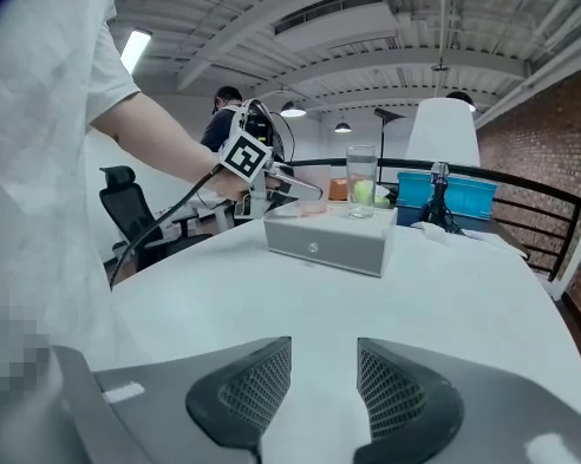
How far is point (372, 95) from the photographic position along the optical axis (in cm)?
386.0

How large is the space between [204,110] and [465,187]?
441.5 cm

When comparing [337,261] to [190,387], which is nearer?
[190,387]

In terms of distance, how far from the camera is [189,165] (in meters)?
0.322

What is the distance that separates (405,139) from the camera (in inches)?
160.56

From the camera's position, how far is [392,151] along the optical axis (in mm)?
4374

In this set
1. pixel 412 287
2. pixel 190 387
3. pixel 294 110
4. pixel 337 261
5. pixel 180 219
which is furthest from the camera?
pixel 294 110

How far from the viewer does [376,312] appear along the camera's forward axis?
0.635ft

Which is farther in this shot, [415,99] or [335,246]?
[415,99]

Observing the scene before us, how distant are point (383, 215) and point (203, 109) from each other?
4.368 m

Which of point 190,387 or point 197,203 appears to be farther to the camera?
point 197,203

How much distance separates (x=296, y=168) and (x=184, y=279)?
0.312 m

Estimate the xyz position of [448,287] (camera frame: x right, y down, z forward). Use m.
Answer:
(0.241, 0.082, 0.201)

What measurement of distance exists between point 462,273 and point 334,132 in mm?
6153

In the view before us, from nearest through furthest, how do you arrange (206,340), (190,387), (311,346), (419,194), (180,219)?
1. (190,387)
2. (311,346)
3. (206,340)
4. (419,194)
5. (180,219)

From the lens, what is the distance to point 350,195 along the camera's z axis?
0.322m

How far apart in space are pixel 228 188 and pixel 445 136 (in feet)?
1.686

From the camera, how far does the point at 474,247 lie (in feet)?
0.951

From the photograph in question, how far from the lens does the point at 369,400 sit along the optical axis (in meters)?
0.074

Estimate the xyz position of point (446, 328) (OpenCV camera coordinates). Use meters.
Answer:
(0.181, 0.112, 0.141)

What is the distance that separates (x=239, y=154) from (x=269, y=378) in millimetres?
306

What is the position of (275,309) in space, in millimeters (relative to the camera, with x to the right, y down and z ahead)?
(-22, 104, 227)

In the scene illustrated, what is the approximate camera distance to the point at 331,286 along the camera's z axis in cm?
25.7
